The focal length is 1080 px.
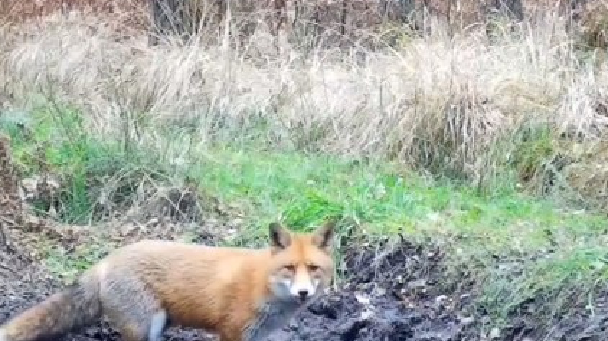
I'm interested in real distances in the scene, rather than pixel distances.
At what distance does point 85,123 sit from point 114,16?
424 cm

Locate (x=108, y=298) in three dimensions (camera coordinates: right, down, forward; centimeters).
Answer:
(-94, 62, 523)

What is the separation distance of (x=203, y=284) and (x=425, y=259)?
1974 mm

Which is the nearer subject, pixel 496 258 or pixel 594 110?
pixel 496 258

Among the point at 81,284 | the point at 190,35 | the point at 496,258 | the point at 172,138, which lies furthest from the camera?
the point at 190,35

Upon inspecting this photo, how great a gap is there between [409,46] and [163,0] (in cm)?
327

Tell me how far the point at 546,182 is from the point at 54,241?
12.1ft

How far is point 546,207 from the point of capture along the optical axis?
7637 mm

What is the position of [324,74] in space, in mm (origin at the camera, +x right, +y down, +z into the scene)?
(192, -886, 9893)

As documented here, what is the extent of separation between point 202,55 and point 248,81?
1.74 feet

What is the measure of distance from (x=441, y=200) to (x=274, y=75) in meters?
2.80

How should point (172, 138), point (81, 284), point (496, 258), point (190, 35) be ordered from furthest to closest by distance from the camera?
point (190, 35) → point (172, 138) → point (496, 258) → point (81, 284)

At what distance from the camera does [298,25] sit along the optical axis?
11.5m

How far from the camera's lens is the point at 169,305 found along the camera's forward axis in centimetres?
523

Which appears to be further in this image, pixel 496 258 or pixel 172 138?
pixel 172 138

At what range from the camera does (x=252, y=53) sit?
34.8 ft

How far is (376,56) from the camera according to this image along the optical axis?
10164 mm

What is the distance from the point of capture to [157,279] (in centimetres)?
526

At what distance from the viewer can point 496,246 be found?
665 centimetres

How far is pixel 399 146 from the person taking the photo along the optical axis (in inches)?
348

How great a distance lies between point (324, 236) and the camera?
542 cm

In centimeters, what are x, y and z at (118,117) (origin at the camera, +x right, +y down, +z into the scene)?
(-142, -41, 829)

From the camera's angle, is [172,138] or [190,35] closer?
[172,138]
